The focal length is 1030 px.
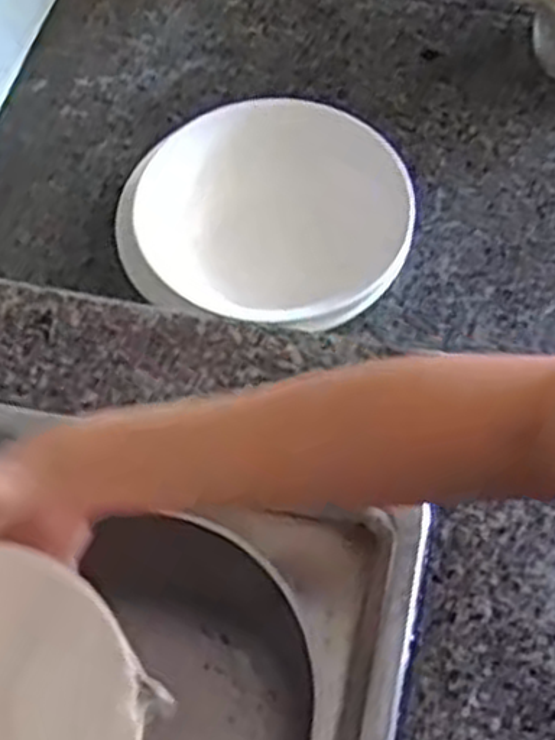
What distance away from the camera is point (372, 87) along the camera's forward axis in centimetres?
81.6

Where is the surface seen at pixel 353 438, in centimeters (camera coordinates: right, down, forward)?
(3.2, 2.9, 43.4)

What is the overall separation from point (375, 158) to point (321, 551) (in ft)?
0.999

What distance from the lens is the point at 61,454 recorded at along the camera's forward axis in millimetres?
443

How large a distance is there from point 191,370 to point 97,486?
0.124m

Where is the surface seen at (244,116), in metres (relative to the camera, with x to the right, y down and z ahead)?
(-0.022, -0.171, 0.704)

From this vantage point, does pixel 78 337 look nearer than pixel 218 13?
Yes

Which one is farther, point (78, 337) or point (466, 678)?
point (78, 337)

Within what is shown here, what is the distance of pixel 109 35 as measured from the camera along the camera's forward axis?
84.2 centimetres

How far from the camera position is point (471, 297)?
70.9 cm

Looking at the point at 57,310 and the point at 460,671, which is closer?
the point at 460,671

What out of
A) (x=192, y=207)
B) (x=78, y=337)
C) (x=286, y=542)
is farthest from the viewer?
(x=192, y=207)

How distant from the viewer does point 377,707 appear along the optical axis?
47.1 cm

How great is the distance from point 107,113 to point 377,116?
208 millimetres

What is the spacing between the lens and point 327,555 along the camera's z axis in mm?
513

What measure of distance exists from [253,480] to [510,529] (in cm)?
14.2

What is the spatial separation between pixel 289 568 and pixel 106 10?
1.748 ft

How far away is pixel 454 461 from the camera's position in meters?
0.424

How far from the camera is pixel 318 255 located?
2.262ft

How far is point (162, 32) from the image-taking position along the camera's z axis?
0.843 metres

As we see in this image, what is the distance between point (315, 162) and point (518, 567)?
0.324m

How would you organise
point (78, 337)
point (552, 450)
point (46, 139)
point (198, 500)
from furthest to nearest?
1. point (46, 139)
2. point (78, 337)
3. point (198, 500)
4. point (552, 450)

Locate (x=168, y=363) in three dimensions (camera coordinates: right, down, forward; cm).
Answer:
(-6.0, -0.3, 56.4)
